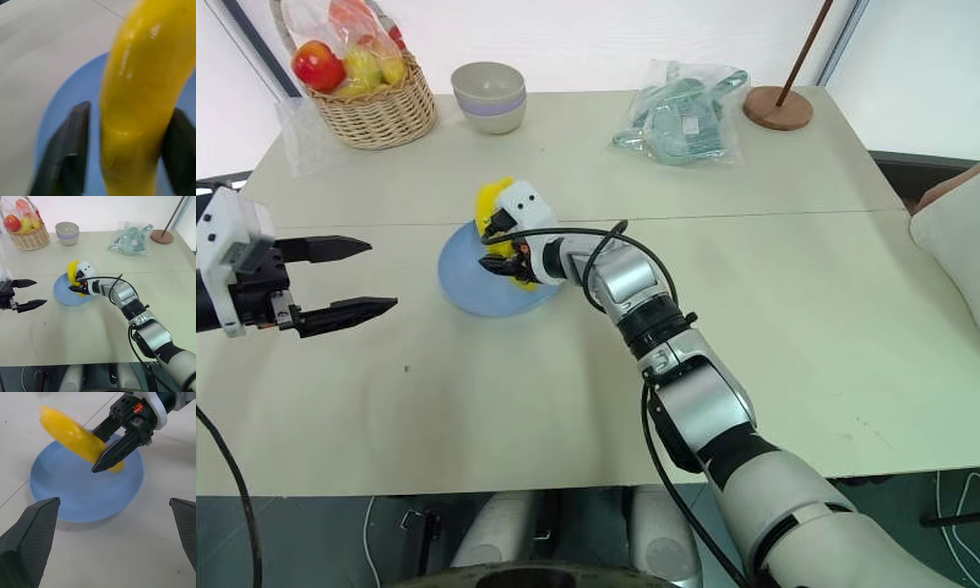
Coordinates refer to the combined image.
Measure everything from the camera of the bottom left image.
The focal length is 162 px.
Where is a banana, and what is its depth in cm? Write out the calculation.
Location: (72, 435)
Endpoints: (39, 412), (99, 454)
Apparent span = √((99 − 39)² + (454 − 412)²) = 73 px
Real span ≈ 8.9 cm
Distance = focal length × real span / apparent span = 162 × 8.9 / 73 = 19.8 cm
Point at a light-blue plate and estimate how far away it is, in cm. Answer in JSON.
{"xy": [72, 498], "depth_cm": 25.6}
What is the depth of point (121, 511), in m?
0.24
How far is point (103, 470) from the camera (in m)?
0.21
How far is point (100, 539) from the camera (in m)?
0.22
